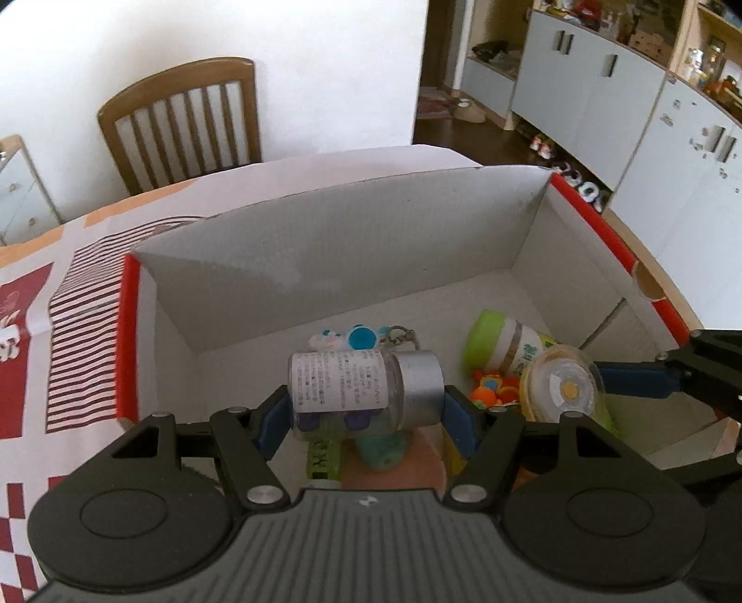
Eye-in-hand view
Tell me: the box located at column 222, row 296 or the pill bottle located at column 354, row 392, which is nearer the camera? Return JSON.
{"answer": "pill bottle"}
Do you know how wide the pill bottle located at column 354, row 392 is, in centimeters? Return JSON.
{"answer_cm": 4}
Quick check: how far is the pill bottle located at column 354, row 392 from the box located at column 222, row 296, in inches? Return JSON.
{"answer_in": 4}
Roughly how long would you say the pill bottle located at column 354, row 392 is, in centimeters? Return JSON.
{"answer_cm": 6}
